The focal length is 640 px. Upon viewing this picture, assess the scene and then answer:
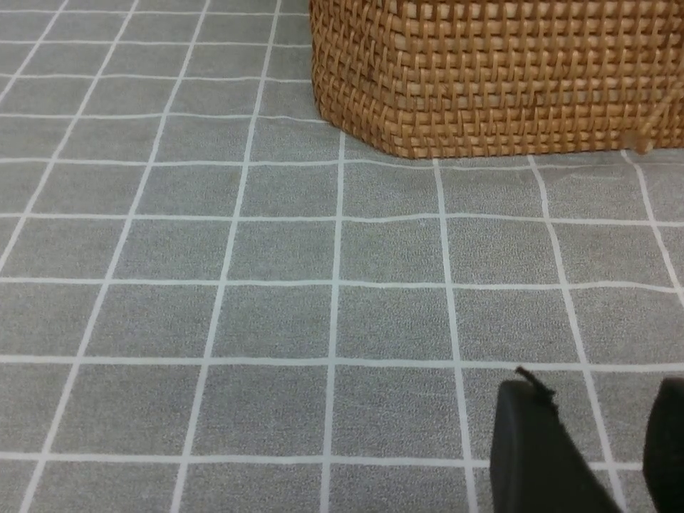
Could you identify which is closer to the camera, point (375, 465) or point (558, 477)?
point (558, 477)

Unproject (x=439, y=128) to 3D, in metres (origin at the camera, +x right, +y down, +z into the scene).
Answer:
(0.047, -0.062, 0.313)

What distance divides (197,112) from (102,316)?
0.475 feet

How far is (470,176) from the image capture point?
1.039ft

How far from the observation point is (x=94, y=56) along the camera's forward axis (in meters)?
0.40

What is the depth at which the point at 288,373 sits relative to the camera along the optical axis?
237 mm

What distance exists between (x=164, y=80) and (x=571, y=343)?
0.891 feet

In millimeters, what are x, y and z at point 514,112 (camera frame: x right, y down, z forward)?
(83, -69, 310)

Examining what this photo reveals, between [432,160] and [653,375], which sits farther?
[432,160]

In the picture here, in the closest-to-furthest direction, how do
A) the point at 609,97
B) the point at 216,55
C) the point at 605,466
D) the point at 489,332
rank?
the point at 605,466 → the point at 489,332 → the point at 609,97 → the point at 216,55

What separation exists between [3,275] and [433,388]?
0.18 meters

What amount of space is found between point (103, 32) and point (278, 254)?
23.9 cm

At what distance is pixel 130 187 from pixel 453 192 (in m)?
0.16

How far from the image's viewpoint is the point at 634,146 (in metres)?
0.32

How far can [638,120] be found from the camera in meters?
0.32

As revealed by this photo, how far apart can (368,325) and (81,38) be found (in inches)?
11.60

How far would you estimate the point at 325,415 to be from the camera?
22.5 cm

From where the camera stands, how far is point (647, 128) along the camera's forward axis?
314 millimetres

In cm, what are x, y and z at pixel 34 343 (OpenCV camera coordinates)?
(-11.7, 3.3, 24.7)

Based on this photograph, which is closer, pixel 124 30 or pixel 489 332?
pixel 489 332

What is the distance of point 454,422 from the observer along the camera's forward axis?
0.22m

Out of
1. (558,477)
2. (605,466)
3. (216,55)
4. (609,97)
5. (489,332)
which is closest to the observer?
(558,477)

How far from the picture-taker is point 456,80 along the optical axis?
0.30 metres
